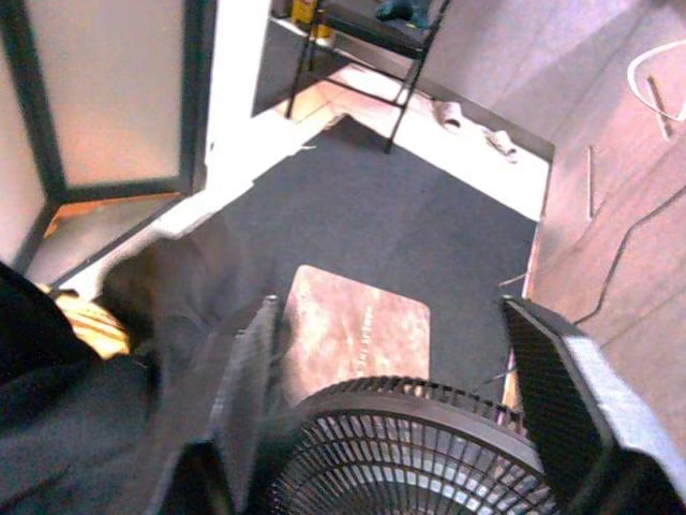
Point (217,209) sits 109 cm from the camera.
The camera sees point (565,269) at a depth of 105 cm.
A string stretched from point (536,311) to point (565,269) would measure 107 cm.
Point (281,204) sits 118 cm from the camera.
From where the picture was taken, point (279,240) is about 108 cm away.
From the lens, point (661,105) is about 107 cm away.
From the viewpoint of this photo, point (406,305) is 107 cm away.
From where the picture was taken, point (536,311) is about 10 cm away.
